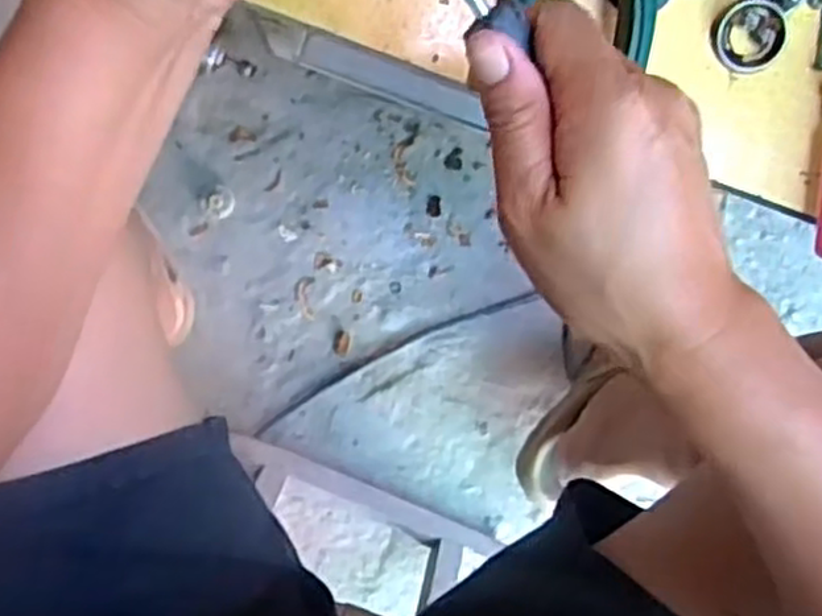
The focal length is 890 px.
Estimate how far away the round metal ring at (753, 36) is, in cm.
40.8
